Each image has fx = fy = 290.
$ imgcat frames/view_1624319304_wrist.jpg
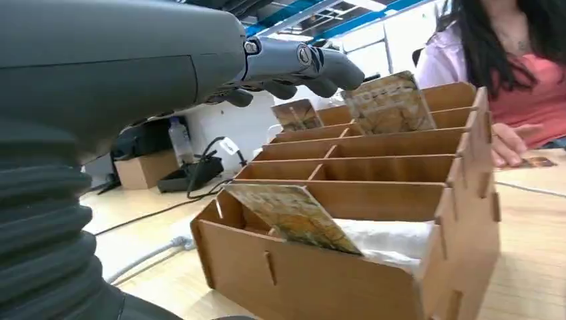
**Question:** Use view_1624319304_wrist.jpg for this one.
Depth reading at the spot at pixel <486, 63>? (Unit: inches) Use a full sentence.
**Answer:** From the lens, the spot at pixel <486, 63> is about 26.6 inches away.

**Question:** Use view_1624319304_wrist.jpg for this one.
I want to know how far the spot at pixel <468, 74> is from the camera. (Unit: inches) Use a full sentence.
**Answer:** The range from the camera to the spot at pixel <468, 74> is 27.3 inches.

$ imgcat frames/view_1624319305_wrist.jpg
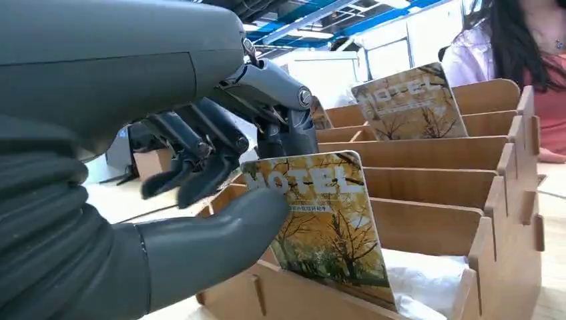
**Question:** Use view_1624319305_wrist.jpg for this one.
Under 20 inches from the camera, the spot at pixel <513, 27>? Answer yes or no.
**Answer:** No.

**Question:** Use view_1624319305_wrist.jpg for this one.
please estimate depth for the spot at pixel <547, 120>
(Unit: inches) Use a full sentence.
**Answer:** The camera's distance to the spot at pixel <547, 120> comes out to 25.3 inches.

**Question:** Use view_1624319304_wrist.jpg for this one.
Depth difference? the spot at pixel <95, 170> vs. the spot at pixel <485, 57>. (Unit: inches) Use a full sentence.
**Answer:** How much farther the spot at pixel <95, 170> is than the spot at pixel <485, 57> from the camera: 26.4 inches.

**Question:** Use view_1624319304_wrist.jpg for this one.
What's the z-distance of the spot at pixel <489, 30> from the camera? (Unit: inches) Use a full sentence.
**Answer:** The depth of the spot at pixel <489, 30> is 26.4 inches.

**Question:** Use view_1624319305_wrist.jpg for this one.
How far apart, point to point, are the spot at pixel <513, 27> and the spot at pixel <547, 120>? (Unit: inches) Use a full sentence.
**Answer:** The actual distance between the spot at pixel <513, 27> and the spot at pixel <547, 120> is close to 8.8 inches.

